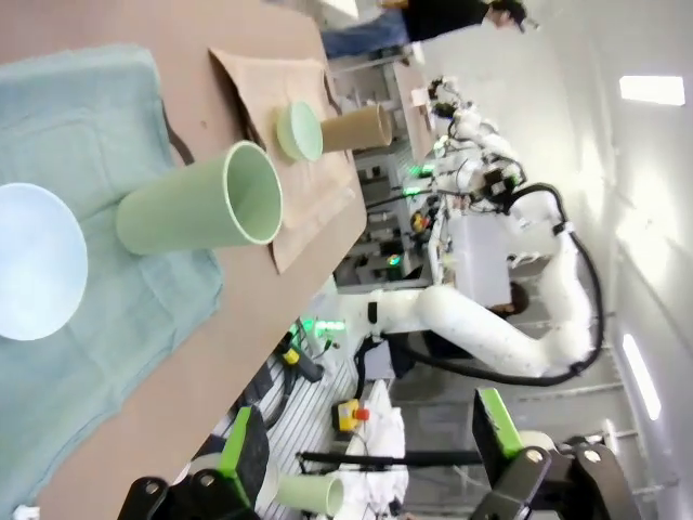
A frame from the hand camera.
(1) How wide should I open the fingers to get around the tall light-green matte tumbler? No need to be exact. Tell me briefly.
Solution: roughly 73mm
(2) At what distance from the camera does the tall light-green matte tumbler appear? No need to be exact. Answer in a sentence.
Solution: I'd say 290mm.
